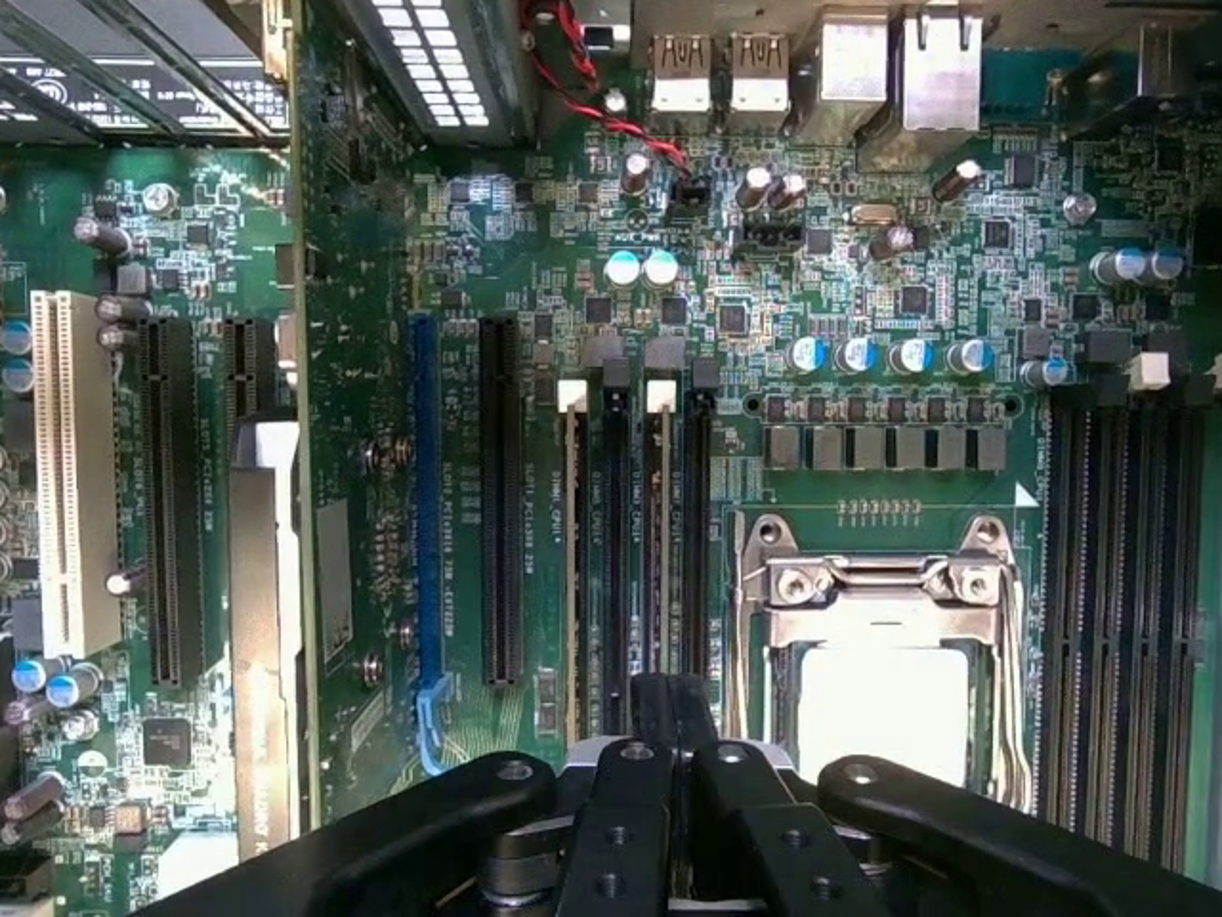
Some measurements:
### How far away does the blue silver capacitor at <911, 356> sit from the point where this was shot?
roughly 18.2 centimeters

